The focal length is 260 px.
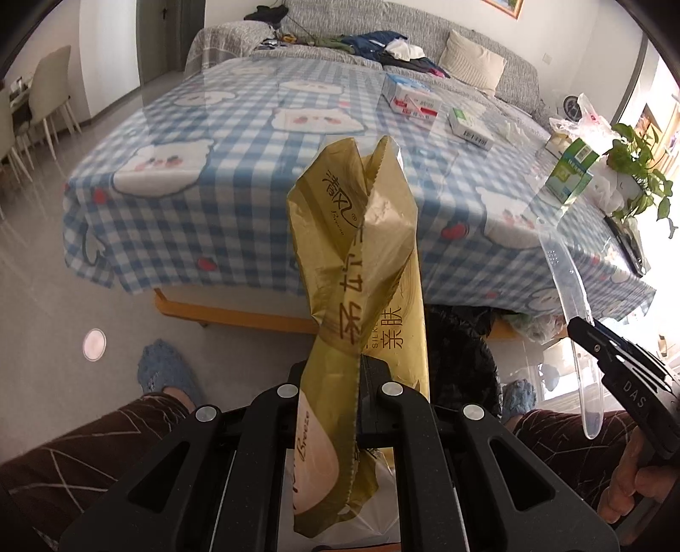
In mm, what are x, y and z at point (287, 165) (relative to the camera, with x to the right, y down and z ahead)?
(-39, -88, 189)

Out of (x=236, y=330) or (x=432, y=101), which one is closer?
(x=432, y=101)

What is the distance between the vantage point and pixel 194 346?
53.5 centimetres

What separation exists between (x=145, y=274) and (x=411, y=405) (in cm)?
32.1

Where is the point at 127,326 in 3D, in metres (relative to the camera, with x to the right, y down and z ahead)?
(-0.550, 0.125, 0.513)

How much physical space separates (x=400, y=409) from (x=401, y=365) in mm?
54

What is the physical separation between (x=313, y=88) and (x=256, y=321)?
393 mm

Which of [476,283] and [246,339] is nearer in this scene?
[476,283]

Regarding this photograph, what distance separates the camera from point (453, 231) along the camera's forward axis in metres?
0.215

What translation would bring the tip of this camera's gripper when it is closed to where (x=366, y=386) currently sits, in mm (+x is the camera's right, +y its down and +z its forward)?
(10, 2, -48)

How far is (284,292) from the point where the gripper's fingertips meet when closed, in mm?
186

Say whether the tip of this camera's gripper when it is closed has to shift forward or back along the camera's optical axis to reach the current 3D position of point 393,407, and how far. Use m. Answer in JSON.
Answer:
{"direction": "back", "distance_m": 0.058}

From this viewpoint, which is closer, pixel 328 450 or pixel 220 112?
pixel 328 450

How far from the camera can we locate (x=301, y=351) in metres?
0.583

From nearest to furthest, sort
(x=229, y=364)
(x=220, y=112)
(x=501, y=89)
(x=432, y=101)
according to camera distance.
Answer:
(x=220, y=112), (x=432, y=101), (x=229, y=364), (x=501, y=89)

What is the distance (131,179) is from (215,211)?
0.090 m

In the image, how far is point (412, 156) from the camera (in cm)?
23.5

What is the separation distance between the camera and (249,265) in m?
0.260

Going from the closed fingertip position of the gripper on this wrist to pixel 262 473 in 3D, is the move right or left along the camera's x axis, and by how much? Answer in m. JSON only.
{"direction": "left", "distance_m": 0.017}

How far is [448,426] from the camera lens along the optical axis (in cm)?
6.7

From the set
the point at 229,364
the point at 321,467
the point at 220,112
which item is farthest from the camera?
the point at 229,364

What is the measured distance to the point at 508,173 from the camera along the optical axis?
0.920ft

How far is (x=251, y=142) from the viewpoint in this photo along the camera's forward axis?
205mm

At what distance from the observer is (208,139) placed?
0.201 m

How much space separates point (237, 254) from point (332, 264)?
165 millimetres

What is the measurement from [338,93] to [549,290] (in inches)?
17.10

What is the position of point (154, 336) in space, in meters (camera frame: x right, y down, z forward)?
(-0.450, 0.142, 0.518)
